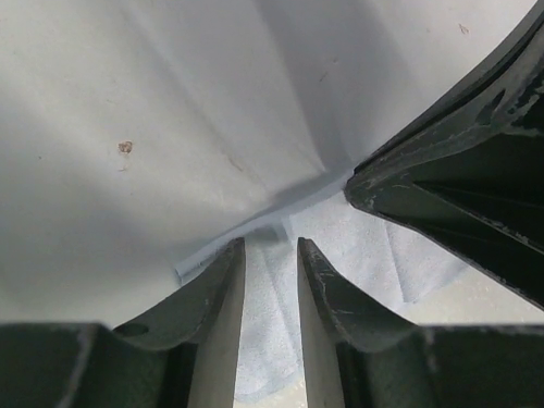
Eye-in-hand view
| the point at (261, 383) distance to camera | 16.9 centimetres. |
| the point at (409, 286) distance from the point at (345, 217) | 4.8 centimetres. |
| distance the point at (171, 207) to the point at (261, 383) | 8.0 centimetres. |
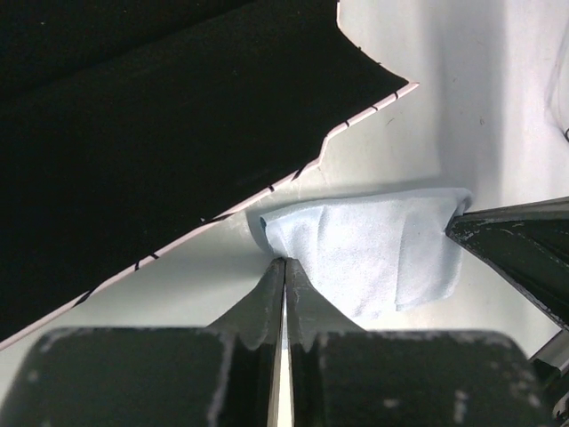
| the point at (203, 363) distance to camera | 3.2 centimetres. |
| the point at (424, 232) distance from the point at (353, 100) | 10.6 centimetres. |
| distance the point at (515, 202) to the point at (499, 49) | 10.0 centimetres. |
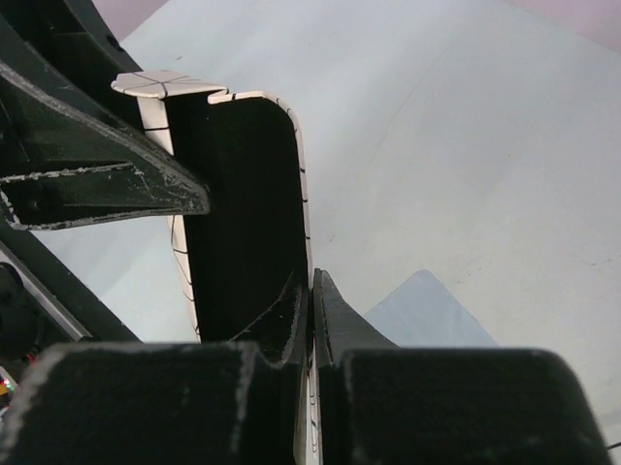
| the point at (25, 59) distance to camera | 13.7 centimetres. |
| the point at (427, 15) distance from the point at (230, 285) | 56.4 centimetres. |
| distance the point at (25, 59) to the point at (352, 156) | 39.8 centimetres. |
